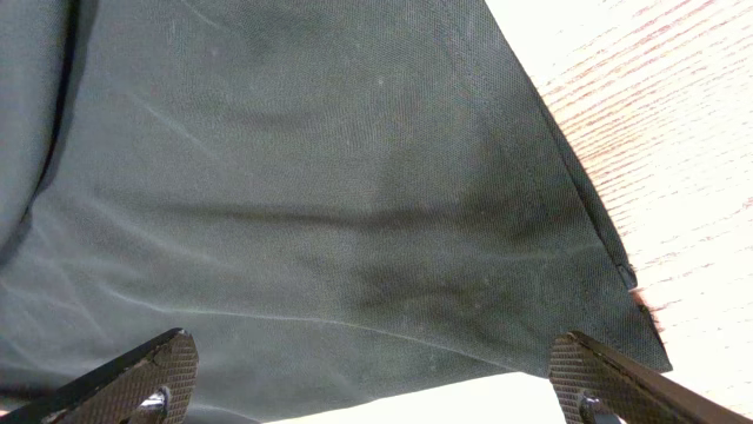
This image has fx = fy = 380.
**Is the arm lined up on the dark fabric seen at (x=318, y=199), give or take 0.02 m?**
no

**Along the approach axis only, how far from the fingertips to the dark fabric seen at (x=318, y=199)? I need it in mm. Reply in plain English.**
The approach-axis offset between the TCP and the dark fabric seen at (x=318, y=199) is 119 mm.

